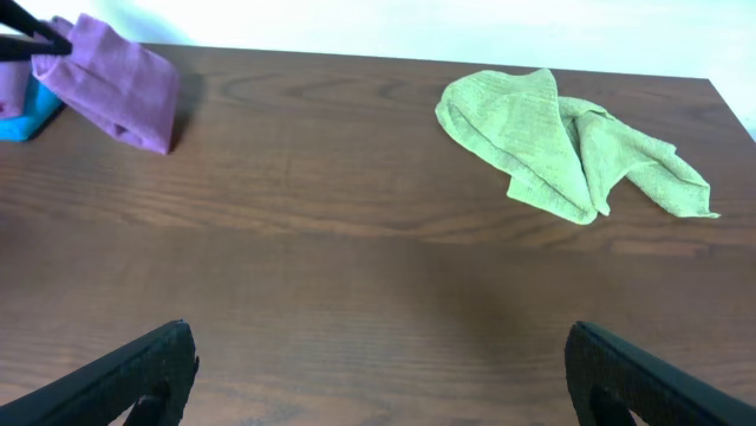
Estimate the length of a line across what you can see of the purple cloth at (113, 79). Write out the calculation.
Real size ≈ 10.2 cm
Endpoints: (90, 119), (135, 43)
Apparent size = √((135 - 90)² + (119 - 43)²) = 88 px
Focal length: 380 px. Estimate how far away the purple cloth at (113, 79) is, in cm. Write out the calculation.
Distance = focal length · real size / apparent size = 380 · 10.2 / 88 = 44.0 cm
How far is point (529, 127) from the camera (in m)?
0.48
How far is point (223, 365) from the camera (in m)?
0.36
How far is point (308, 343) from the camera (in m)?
0.37
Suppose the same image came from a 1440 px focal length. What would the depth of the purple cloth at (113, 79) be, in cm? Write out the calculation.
Distance = focal length · real size / apparent size = 1440 · 10.2 / 88 = 166.9 cm
